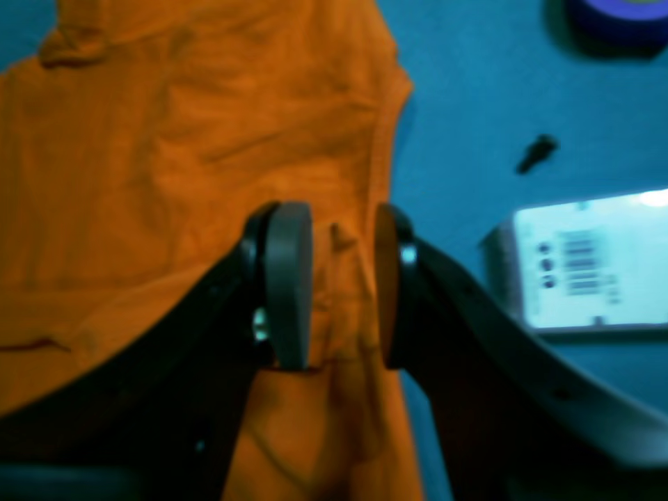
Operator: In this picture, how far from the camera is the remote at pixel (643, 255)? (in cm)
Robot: 12.9 centimetres
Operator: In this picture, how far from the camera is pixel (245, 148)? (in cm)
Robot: 19.8 centimetres
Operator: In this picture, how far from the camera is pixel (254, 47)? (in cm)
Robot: 20.1 centimetres
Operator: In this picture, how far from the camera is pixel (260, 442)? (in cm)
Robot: 17.7 centimetres
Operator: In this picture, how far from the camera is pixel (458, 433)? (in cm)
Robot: 7.8 centimetres
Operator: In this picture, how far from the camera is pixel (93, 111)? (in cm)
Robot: 23.6 centimetres
